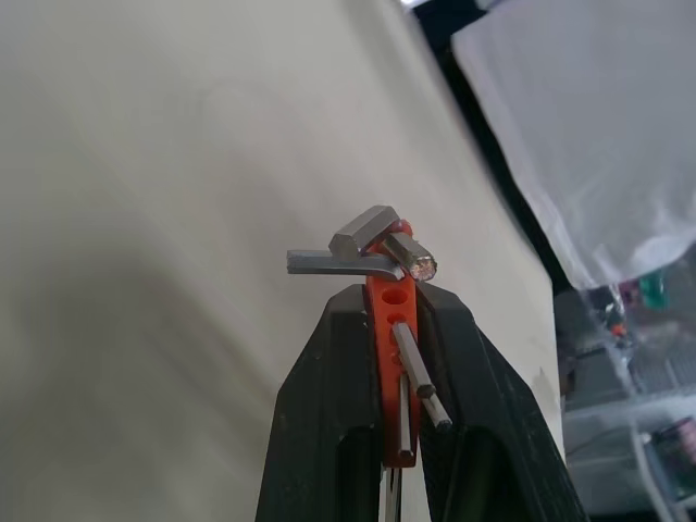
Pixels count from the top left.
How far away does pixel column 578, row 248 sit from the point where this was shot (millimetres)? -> 548 millimetres or so.
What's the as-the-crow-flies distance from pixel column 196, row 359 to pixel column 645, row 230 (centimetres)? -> ~59.1 centimetres
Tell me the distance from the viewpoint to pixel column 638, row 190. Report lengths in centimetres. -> The camera is 50.8 centimetres from pixel column 638, row 190.
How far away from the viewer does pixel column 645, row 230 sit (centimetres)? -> 52.5 centimetres or so.
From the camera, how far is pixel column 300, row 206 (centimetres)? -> It's about 15.7 centimetres away.
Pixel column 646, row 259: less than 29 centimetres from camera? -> No.
